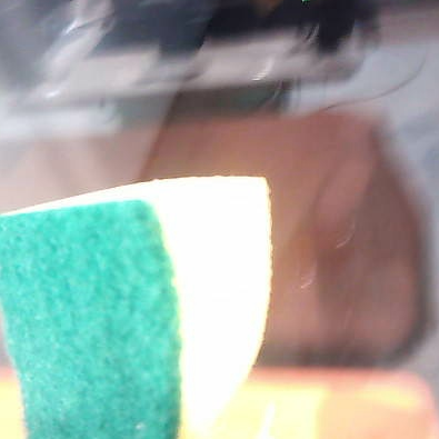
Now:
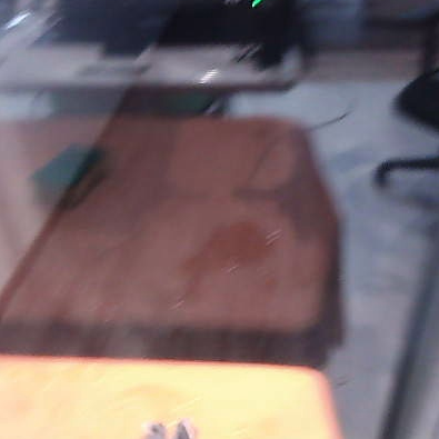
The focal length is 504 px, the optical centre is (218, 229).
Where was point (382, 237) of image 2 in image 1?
out of view
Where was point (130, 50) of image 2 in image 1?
[186, 49]
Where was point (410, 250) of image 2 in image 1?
out of view
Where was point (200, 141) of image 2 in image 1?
[265, 141]
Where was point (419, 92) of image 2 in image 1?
out of view
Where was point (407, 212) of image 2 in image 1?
out of view
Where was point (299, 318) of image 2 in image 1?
[388, 336]
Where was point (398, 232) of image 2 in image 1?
out of view
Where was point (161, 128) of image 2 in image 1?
[225, 130]
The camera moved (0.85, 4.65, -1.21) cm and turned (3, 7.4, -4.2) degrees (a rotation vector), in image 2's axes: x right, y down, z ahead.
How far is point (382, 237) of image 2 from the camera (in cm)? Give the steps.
In image 1: out of view, so can't triangulate
Depth by eye ≈ 173.7 cm
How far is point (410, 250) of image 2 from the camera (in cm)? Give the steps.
In image 1: out of view, so can't triangulate
Depth by eye ≈ 166.8 cm
